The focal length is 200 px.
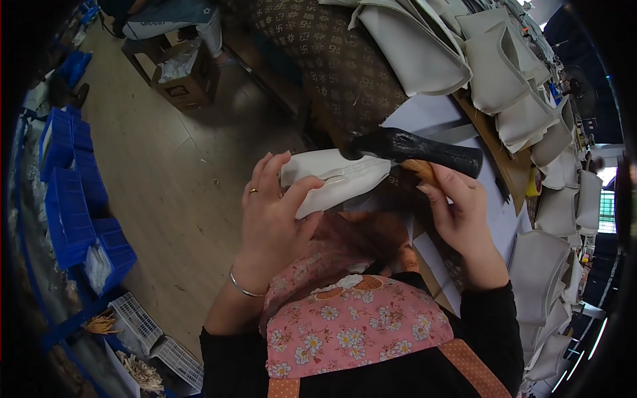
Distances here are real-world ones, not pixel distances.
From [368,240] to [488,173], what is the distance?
14.65 inches

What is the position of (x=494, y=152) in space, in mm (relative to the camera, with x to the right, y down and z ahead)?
(395, -114, 328)

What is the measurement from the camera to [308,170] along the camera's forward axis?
0.26 meters

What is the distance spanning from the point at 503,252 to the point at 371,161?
507 mm

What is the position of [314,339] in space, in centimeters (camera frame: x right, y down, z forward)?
(-0.7, 15.3, 19.1)

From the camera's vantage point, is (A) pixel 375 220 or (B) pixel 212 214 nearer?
(A) pixel 375 220

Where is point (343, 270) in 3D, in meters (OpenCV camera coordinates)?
(0.044, 0.134, 0.384)

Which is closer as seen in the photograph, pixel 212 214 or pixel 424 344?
pixel 424 344

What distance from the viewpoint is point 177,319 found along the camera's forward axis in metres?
0.96

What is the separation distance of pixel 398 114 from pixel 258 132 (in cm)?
84.8

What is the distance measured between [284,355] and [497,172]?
1.930ft

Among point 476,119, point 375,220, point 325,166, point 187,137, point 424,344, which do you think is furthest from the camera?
point 187,137

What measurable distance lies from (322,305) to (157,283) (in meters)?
1.35

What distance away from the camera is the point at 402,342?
18.2 cm

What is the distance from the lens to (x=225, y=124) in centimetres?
96.2

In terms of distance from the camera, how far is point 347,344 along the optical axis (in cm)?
18.6

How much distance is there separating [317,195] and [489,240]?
0.24m

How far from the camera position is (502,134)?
297 millimetres

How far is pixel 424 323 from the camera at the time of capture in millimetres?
198

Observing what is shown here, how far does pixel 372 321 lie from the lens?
214mm

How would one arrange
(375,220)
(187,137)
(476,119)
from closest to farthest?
1. (476,119)
2. (375,220)
3. (187,137)

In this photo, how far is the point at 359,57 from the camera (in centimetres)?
30.9

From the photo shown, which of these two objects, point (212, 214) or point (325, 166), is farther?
point (212, 214)
